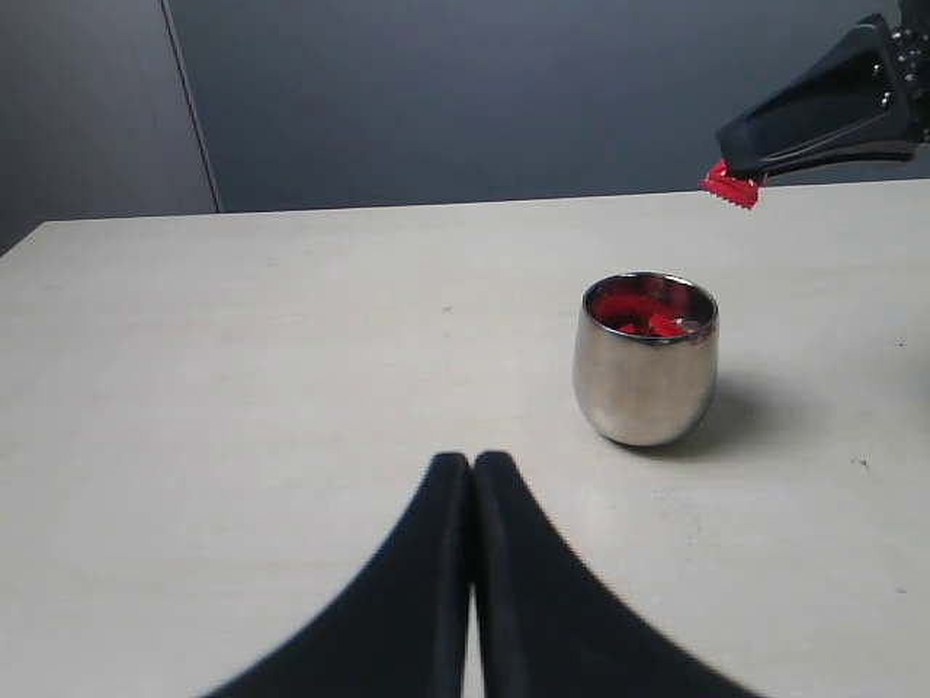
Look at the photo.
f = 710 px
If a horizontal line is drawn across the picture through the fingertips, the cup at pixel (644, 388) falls above it.
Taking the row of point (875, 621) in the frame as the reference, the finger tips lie above it.
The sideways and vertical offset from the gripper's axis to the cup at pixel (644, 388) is 9.4 centimeters right and 9.6 centimeters down.
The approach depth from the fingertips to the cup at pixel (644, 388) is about 23.9 centimeters.
